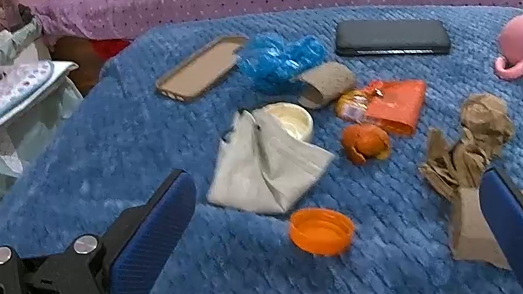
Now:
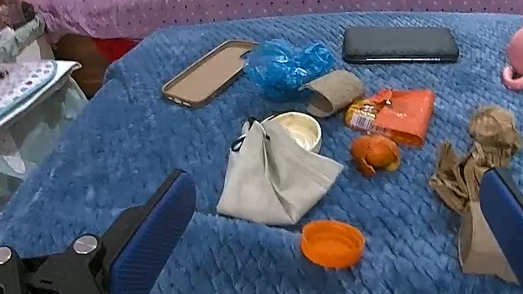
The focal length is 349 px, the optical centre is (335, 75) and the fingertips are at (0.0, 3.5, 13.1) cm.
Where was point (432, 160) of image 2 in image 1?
[423, 149]
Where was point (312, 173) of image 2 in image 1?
[302, 162]
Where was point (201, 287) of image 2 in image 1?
[192, 277]
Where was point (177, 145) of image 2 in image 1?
[171, 139]
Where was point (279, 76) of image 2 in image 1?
[270, 69]
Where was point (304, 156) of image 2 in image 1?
[295, 146]
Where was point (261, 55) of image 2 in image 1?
[252, 48]
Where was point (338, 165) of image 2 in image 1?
[328, 154]
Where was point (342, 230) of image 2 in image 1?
[331, 218]
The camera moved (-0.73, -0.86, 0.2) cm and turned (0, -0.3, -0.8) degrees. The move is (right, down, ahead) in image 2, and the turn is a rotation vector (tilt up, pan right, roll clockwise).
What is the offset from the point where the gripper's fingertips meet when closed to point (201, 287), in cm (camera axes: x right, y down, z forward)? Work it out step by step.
Match in image 1: (192, 277)
Lens distortion: too large to triangulate
Depth ≈ 18.5 cm
Right of the camera ≈ -8.8 cm
Down from the camera ≈ 13.9 cm
From the fingertips = (right, down, depth) - fingertips = (-8.8, 13.9, 18.5) - (0.0, 3.5, 13.1) = (-8.8, 10.4, 5.4) cm
Would closing now pinch that exact spot? no
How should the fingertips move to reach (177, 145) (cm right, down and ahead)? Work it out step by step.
Match in image 1: (171, 139)
Lens distortion: too large to triangulate
Depth ≈ 31.1 cm
Right of the camera ≈ -15.4 cm
Down from the camera ≈ 6.8 cm
From the fingertips = (right, down, depth) - fingertips = (-15.4, 6.8, 31.1) - (0.0, 3.5, 13.1) = (-15.4, 3.3, 18.0) cm
Would closing now pinch that exact spot? no
